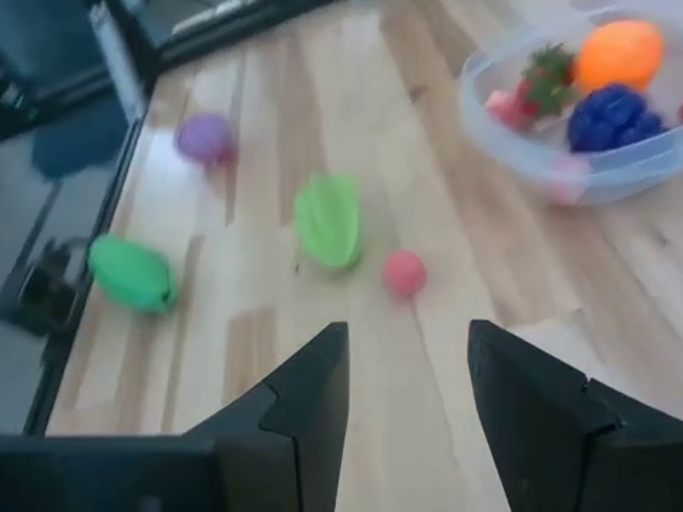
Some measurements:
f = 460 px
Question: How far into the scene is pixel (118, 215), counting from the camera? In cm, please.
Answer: ~48.3 cm.

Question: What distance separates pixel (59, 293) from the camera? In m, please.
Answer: ~0.385 m.

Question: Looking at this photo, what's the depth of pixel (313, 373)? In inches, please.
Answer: ~3.0 in.

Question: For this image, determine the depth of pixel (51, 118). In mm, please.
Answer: ~724 mm.

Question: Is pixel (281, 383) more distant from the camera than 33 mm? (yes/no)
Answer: Yes.

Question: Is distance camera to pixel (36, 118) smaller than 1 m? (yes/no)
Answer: Yes.

